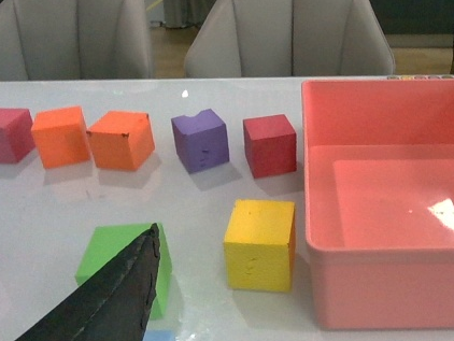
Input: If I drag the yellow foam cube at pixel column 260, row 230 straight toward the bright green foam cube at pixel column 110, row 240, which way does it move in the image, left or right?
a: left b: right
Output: a: left
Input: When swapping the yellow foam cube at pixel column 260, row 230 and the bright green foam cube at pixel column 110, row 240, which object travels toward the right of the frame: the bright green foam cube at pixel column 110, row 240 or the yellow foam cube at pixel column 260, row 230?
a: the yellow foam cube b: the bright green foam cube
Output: b: the bright green foam cube
